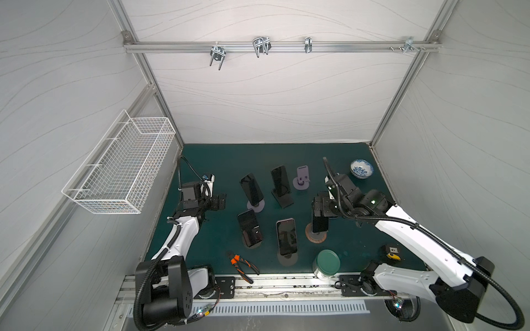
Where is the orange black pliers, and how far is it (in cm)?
(235, 259), 81.0 cm
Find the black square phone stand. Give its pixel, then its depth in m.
(284, 199), 0.993 m
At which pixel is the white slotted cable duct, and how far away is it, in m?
(329, 306), 0.721 m
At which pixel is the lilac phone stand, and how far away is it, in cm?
(301, 182), 100.7 cm
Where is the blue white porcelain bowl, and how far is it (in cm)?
(360, 168), 111.0 cm
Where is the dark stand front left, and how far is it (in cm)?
(254, 246), 80.4 cm
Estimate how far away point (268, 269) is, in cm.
78.6
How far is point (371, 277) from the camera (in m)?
0.65
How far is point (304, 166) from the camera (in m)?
0.98
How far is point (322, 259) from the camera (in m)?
0.72
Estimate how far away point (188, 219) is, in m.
0.59
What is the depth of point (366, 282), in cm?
66.2
